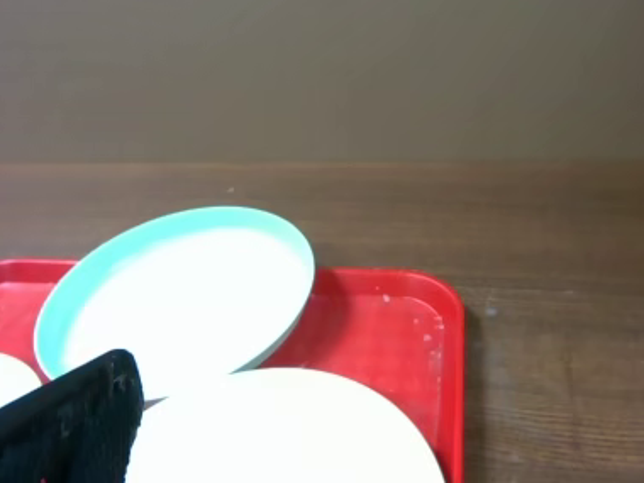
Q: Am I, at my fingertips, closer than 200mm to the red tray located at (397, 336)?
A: No
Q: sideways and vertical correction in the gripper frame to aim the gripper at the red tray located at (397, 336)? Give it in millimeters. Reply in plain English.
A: Move the gripper 7mm left and 179mm down.
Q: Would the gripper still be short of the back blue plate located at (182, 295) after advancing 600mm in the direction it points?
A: No
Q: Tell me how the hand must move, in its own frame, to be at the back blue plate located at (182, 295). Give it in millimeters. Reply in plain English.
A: You'd move 167mm left, 178mm down and 260mm forward.
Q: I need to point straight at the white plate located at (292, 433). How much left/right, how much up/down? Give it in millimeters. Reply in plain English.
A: Slide 61mm left and 176mm down.
